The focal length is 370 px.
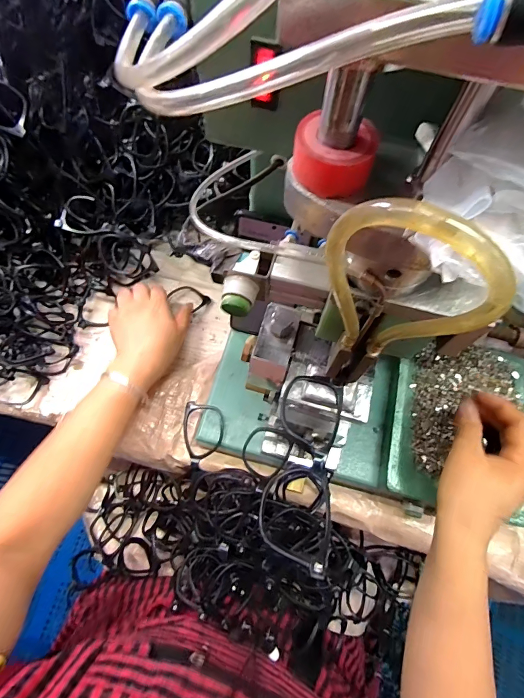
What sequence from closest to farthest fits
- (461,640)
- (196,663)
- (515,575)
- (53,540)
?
(196,663) < (461,640) < (53,540) < (515,575)

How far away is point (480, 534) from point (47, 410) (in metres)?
0.510

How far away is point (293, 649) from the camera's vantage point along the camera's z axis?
403 millimetres

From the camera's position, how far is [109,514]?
572 mm

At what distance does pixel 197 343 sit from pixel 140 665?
0.360 m

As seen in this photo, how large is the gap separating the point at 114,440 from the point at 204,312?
0.743 ft

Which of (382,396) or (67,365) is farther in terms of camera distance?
(67,365)

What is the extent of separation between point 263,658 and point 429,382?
0.329 m

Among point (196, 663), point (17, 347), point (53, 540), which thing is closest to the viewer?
point (196, 663)

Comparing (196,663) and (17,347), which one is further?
(17,347)

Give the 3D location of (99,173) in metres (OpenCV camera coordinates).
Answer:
(-0.215, -0.233, 0.489)

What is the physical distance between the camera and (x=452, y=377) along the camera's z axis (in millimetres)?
444

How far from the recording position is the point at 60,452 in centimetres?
38.8

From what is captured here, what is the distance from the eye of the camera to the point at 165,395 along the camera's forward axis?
478mm

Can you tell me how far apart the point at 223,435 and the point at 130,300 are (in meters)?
0.217

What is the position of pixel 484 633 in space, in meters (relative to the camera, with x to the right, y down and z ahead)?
(0.188, 0.240, 0.311)

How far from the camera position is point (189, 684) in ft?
0.851

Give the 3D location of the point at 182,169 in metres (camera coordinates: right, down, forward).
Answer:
(-0.107, -0.242, 0.496)

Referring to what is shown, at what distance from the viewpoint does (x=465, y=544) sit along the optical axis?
0.310 metres

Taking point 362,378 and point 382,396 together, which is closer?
point 362,378

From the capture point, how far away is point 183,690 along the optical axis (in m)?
0.254

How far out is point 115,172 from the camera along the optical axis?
492mm

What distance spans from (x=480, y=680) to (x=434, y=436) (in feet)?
0.685
